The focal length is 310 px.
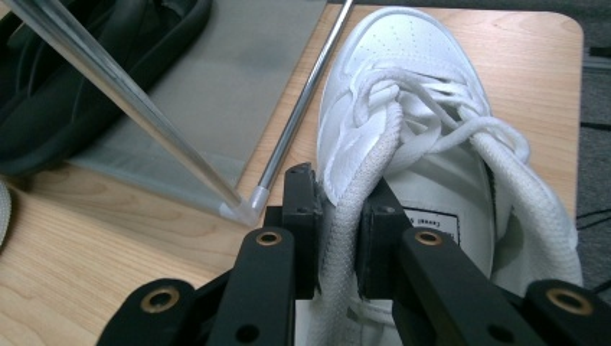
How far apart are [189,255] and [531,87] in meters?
0.275

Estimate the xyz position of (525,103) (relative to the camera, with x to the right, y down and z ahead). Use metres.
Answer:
(0.156, -0.049, 0.220)

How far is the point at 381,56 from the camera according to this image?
163 millimetres

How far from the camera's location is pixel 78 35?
0.297ft

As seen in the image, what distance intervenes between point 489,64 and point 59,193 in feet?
1.248

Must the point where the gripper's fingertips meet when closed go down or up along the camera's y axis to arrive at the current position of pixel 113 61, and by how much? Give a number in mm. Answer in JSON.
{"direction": "up", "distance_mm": 43}

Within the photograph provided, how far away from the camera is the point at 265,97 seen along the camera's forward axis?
274mm

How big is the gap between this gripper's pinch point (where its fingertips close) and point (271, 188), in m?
0.124

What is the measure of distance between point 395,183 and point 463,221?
32mm

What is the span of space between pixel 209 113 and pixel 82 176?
0.131m

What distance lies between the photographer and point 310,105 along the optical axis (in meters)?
0.260

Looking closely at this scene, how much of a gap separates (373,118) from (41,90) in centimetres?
33.9

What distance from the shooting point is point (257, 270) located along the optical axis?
0.063 m

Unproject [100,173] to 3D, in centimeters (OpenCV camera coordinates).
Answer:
(-18.5, 0.1, 28.1)

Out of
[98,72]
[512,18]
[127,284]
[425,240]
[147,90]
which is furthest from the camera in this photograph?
[147,90]

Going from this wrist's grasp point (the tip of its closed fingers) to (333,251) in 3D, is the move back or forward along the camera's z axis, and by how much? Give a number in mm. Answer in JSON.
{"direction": "back", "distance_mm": 26}

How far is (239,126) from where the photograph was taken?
10.42 inches

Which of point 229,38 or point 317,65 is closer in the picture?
point 317,65

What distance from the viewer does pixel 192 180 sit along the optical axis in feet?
0.810

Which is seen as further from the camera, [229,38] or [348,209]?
[229,38]

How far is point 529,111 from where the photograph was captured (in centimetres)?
21.7

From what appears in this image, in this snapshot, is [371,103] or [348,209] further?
[371,103]

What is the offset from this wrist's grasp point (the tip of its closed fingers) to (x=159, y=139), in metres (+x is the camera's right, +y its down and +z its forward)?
(-0.068, -0.020, 0.015)

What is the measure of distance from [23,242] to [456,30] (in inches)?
16.07

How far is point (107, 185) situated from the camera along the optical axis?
0.894 feet

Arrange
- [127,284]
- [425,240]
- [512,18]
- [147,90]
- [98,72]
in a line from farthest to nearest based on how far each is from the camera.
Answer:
[147,90], [512,18], [127,284], [98,72], [425,240]

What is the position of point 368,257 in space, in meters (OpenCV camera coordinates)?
(0.016, 0.021, 0.079)
